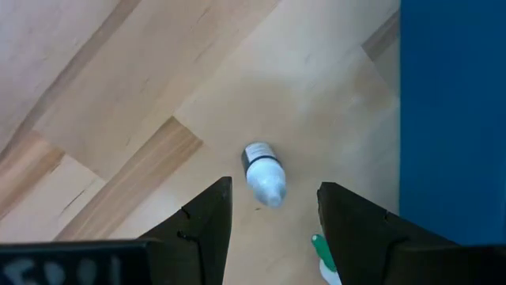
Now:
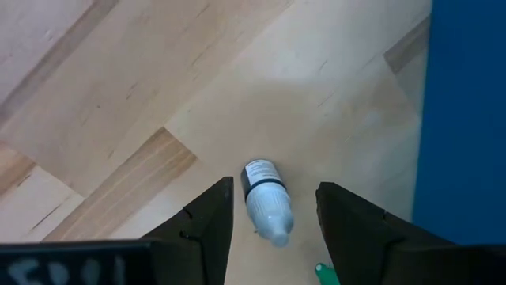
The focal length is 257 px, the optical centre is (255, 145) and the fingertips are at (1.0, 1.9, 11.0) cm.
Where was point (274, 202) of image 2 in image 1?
[269, 173]
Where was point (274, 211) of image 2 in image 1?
[269, 180]
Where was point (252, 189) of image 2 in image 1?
[251, 164]
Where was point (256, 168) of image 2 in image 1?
[254, 148]
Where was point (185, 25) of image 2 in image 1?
[189, 27]
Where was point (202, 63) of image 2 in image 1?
[204, 60]
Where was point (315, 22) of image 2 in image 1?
[299, 21]
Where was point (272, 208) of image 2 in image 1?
[267, 178]
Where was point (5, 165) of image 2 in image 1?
[39, 154]
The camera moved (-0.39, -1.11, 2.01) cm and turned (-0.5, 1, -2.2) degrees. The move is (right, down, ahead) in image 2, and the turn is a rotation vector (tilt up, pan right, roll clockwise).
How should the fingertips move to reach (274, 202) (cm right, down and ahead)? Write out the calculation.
In image 1: (269, 173)
Lens distortion: small
With the camera's turn undone = (269, 173) rotated by (0.5, -1, 2.2) degrees = (263, 171)
Parallax in y = 171 - 202 = -31 px
Pixels from centre = 171 - 145 = 26 px
Depth = (focal length × move down - pixels from centre × move ahead) / parallax = (257 × (-1.11) - 26 × 2.01) / (-31) = (-285.27 - 52.26) / (-31) = -337.53 / (-31) = 10.9 cm
Right of the camera = (x - centre x) × depth / focal length = (274 - 255) × 10.9 / 257 = 0.8 cm
Down from the camera = (y - centre y) × depth / focal length = (202 - 145) × 10.9 / 257 = 2.4 cm
Offset = (right, down, depth) - fingertips = (0.8, 2.4, 10.9) - (1.0, 1.9, 11.0) = (-0.2, 0.5, -0.1) cm
Would closing now pinch that exact spot? yes
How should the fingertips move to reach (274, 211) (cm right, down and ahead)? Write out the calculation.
In image 1: (269, 180)
Lens distortion: small
With the camera's turn undone = (269, 180) rotated by (0.5, -1, 2.2) degrees = (263, 178)
Parallax in y = 178 - 211 = -33 px
Pixels from centre = 178 - 145 = 33 px
Depth = (focal length × move down - pixels from centre × move ahead) / parallax = (257 × (-1.11) - 33 × 2.01) / (-33) = (-285.27 - 66.33) / (-33) = -351.6 / (-33) = 10.7 cm
Right of the camera = (x - centre x) × depth / focal length = (274 - 255) × 10.7 / 257 = 0.8 cm
Down from the camera = (y - centre y) × depth / focal length = (211 - 145) × 10.7 / 257 = 2.7 cm
Offset = (right, down, depth) - fingertips = (0.8, 2.7, 10.7) - (1.0, 1.9, 11.0) = (-0.2, 0.8, -0.3) cm
Would closing now pinch that exact spot? yes
